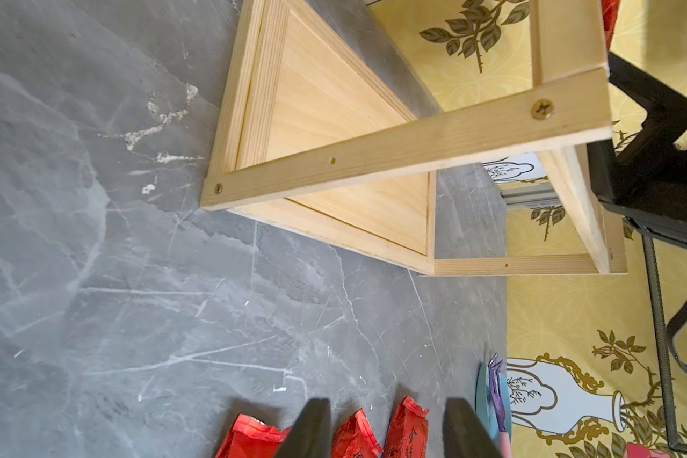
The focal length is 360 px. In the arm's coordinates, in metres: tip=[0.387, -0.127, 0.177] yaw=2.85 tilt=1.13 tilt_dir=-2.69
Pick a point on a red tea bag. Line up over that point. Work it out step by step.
Red tea bag: pixel (355, 446)
Where the gripper would land: (106, 356)
Gap right in the image ≈ 0.184 m
Gap up in the image ≈ -0.093 m
Image right, in the arm's axes = (cos(yaw), sin(yaw)) = (cos(2.85), sin(2.85)) = (-0.958, 0.287)
Image up, in the arm's axes = (-sin(yaw), cos(yaw)) = (-0.287, -0.958)
Move = gap right × image right + gap up × image up = 0.184 × (-0.958, 0.287) + (-0.093) × (-0.287, -0.958) = (-0.150, 0.142) m
New position = tip + move = (0.387, -0.127) + (-0.150, 0.142) = (0.237, 0.015) m
Distance to move = √((-0.150)² + 0.142²) = 0.207 m
Already lined up (within 0.02 m)? 0.207 ≥ 0.02, so no
